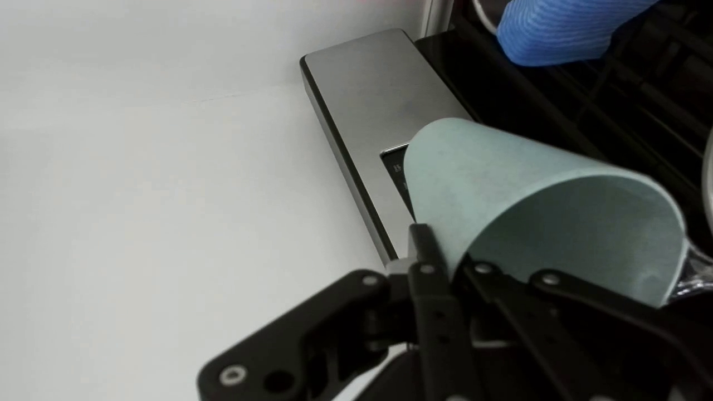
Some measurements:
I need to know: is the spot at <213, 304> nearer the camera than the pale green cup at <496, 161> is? No
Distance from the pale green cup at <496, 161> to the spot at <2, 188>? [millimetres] Around 776 millimeters, point to point.
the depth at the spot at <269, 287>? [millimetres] Its depth is about 536 millimeters.
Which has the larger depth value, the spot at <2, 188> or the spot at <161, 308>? That would be the spot at <2, 188>.
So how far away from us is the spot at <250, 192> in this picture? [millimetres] Depth: 632 millimeters.
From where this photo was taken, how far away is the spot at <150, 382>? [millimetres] It's 472 millimeters away.
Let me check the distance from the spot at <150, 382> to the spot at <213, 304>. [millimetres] Roughly 107 millimeters.
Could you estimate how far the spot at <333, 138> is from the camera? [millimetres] The camera is 555 millimeters from the spot at <333, 138>.
